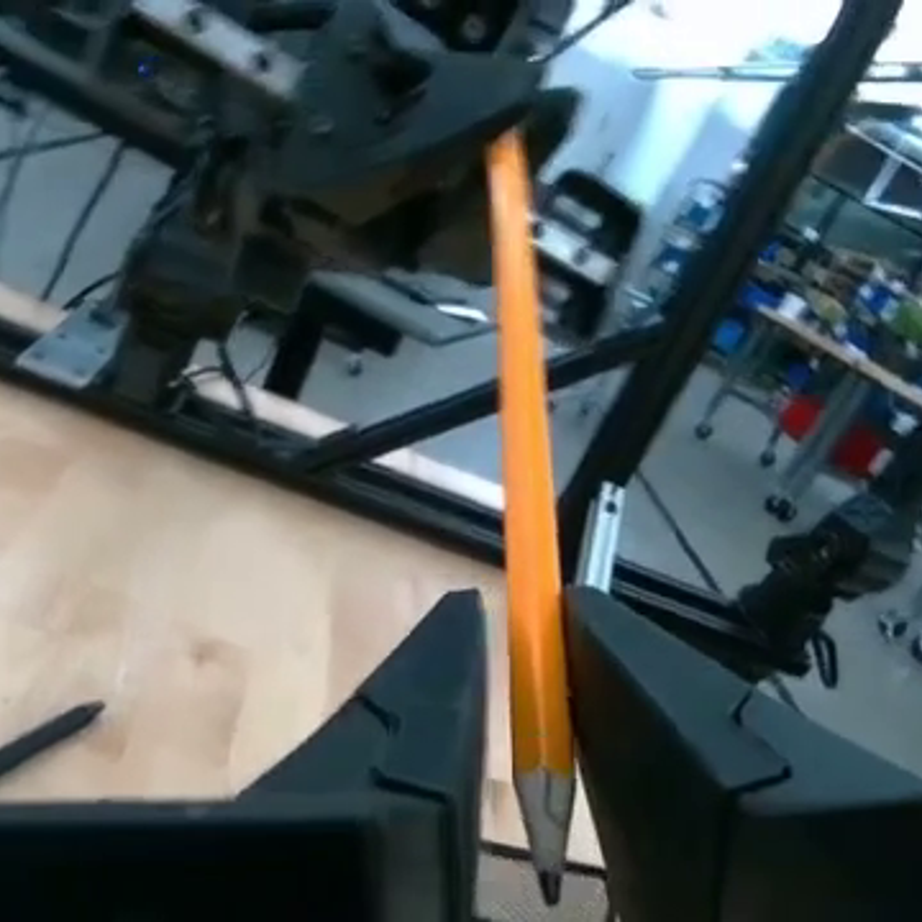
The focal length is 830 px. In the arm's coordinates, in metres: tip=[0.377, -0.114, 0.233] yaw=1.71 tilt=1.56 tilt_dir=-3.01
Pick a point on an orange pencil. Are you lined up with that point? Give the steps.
Orange pencil: at (521, 516)
Spot straight below the gripper: (513, 613)
Offset right in the picture ≈ -0.004 m
Offset up in the picture ≈ 0.009 m
Picture right, in the arm's axes = (cos(yaw), sin(yaw)) = (cos(1.71), sin(1.71)) = (-0.139, 0.990)
Picture up, in the arm's axes = (-sin(yaw), cos(yaw)) = (-0.990, -0.139)
Move = offset right * picture right + offset up * picture up = -0.004 * (-0.139, 0.990) + 0.009 * (-0.990, -0.139) = (-0.008, -0.005) m
New position = tip + move = (0.377, -0.114) + (-0.008, -0.005) = (0.369, -0.119) m
Length of the move = sqrt((-0.008)^2 + (-0.005)^2) = 0.009 m
Lined up (within 0.02 m)? 0.009 < 0.02, so yes
